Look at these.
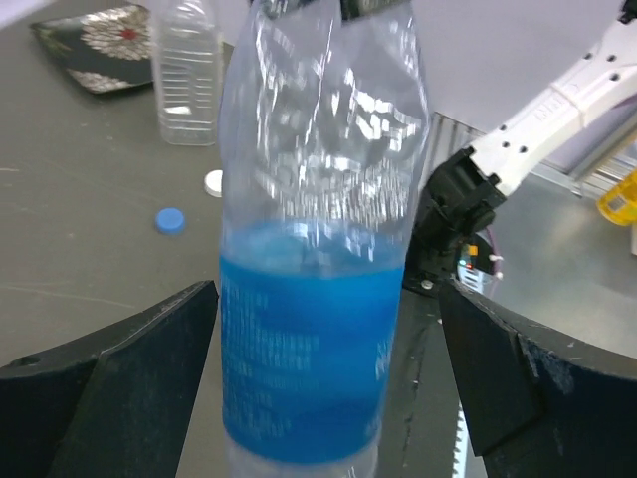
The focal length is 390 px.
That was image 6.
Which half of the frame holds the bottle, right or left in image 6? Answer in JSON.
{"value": "left"}
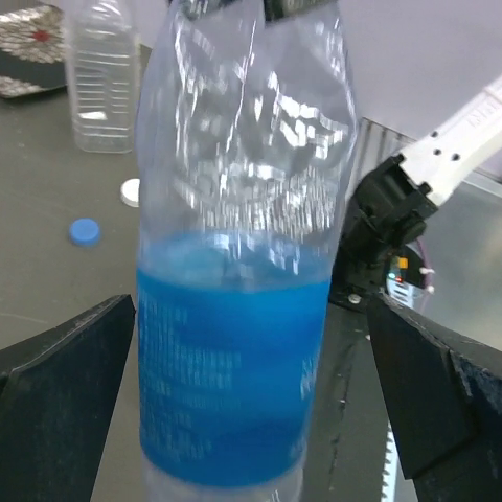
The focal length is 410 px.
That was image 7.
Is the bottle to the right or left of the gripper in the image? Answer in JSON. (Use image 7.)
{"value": "left"}
